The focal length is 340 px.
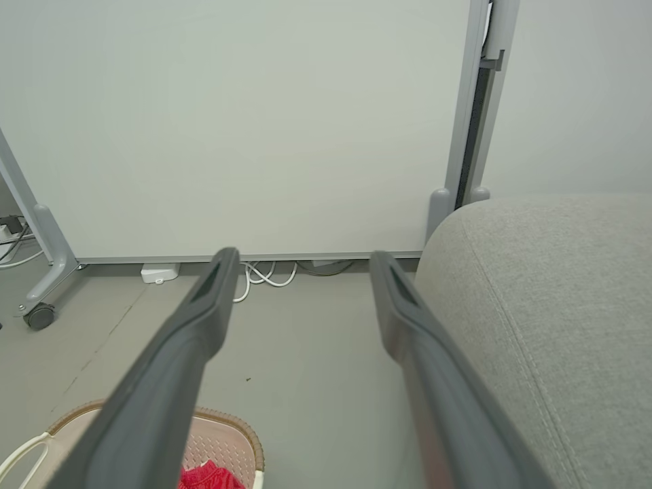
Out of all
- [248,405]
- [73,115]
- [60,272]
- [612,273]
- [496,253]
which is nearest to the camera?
[612,273]

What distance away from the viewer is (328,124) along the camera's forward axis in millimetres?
644

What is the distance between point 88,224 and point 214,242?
0.323 m

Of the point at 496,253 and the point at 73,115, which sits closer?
the point at 496,253

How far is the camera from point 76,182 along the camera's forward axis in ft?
2.367

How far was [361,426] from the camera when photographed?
540mm

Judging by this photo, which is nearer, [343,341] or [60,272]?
[343,341]

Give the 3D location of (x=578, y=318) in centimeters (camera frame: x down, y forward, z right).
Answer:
(5.6, 25.6, 19.0)

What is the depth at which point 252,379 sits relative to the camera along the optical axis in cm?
61.9

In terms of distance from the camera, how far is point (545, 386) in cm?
22.9

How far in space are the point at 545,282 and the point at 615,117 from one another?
0.545m

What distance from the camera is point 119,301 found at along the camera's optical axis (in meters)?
0.810

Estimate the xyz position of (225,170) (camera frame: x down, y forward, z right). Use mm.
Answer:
(-159, 701, -218)

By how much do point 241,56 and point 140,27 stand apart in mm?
185

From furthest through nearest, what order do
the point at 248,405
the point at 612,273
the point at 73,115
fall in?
the point at 73,115 > the point at 248,405 > the point at 612,273

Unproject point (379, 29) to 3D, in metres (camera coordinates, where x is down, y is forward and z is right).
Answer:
(-0.362, 0.554, 0.090)

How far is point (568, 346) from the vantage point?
9.51 inches

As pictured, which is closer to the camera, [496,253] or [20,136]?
[496,253]

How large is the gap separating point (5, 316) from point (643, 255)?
3.992ft

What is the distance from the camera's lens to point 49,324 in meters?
0.749

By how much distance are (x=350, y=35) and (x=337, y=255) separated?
461mm

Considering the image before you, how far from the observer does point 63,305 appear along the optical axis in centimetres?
80.6

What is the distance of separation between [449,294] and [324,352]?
37.0 cm
